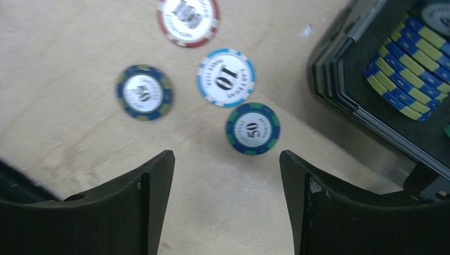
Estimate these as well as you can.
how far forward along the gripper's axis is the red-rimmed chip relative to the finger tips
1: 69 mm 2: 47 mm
1
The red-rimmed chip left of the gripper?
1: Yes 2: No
1
